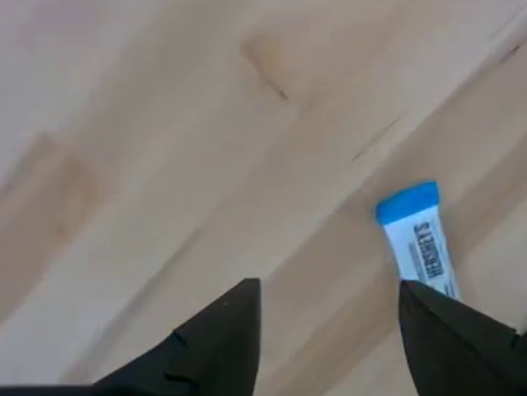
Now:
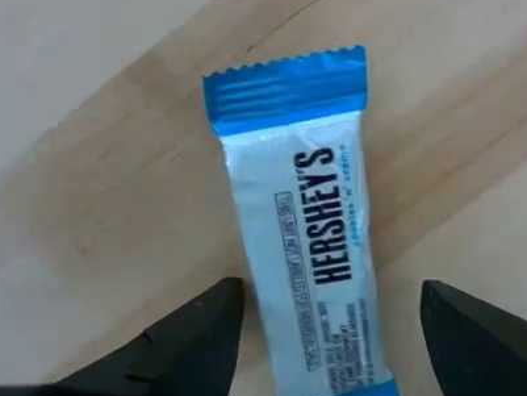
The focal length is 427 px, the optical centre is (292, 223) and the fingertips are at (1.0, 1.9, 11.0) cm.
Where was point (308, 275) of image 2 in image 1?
[425, 274]
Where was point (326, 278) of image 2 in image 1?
[432, 275]
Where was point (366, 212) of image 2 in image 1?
[445, 243]
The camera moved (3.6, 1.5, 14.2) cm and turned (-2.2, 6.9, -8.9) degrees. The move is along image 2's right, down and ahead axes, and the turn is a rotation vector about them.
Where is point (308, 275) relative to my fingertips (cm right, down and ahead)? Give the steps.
In image 1: (425, 274)
Lens distortion: small
Without the rotation = (425, 274) rotated by (2.2, -6.9, 8.9) degrees = (362, 272)
Parallax in x = 362 - 308 = 54 px
Pixels from centre = 362 - 292 = 70 px
Depth = (focal length · move right - pixels from centre · move ahead) / parallax = (427 · 3.6 - 70 · 14.2) / 54 = (1537.2 - 994) / 54 = 543.2 / 54 = 10.1 cm
Right of the camera = (x - centre x) · depth / focal length = (308 - 292) · 10.1 / 427 = 0.4 cm
Down from the camera = (y - centre y) · depth / focal length = (275 - 223) · 10.1 / 427 = 1.2 cm
From the fingertips = (right, down, depth) - fingertips = (0.4, 1.2, 10.1) - (1.0, 1.9, 11.0) = (-0.6, -0.7, -0.9) cm
Between the fingers? yes
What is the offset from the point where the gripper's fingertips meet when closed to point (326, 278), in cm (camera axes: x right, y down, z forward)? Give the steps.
In image 1: (432, 275)
Lens distortion: small
Without the rotation = (432, 275) rotated by (2.2, -6.9, 8.9) degrees = (369, 274)
Parallax in x = 369 - 326 = 43 px
Pixels from centre = 369 - 292 = 77 px
Depth = (focal length · move right - pixels from centre · move ahead) / parallax = (427 · 3.6 - 77 · 14.2) / 43 = (1537.2 - 1093.4) / 43 = 443.8 / 43 = 10.3 cm
Right of the camera = (x - centre x) · depth / focal length = (326 - 292) · 10.3 / 427 = 0.8 cm
Down from the camera = (y - centre y) · depth / focal length = (278 - 223) · 10.3 / 427 = 1.3 cm
From the fingertips = (right, down, depth) - fingertips = (0.8, 1.3, 10.3) - (1.0, 1.9, 11.0) = (-0.2, -0.6, -0.7) cm
Between the fingers? yes
